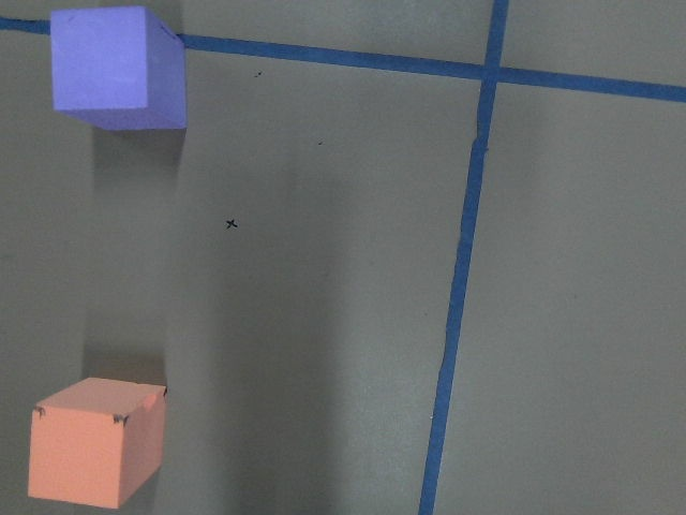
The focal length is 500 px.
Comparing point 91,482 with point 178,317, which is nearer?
point 91,482

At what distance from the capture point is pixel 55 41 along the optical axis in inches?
11.59

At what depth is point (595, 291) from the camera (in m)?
0.34

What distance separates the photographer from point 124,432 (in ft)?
1.00

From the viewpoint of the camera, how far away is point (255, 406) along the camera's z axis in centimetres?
35.8

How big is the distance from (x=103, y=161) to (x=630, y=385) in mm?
402

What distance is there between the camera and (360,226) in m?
0.35

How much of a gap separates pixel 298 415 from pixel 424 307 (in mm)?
120

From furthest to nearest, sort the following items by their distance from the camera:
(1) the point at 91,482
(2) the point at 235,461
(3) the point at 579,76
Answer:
(2) the point at 235,461 → (3) the point at 579,76 → (1) the point at 91,482

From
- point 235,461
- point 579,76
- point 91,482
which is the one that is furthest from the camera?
point 235,461

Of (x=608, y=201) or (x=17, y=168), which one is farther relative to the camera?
(x=17, y=168)

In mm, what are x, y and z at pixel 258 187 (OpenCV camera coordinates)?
(-60, -48, 350)

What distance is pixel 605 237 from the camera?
335 millimetres

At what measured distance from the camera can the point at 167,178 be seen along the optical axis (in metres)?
0.35

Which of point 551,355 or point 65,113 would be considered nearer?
point 65,113

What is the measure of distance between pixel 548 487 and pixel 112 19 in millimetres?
415

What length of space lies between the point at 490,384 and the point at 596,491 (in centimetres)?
10.5

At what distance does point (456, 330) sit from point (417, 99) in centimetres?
16.2

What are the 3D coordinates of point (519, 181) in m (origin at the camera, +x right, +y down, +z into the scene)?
(0.119, -0.050, 0.337)

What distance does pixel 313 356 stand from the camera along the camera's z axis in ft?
1.16

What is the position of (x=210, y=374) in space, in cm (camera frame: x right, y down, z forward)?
(-9.7, 8.6, 35.9)

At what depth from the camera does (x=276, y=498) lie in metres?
0.36

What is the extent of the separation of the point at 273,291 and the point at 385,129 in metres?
0.14
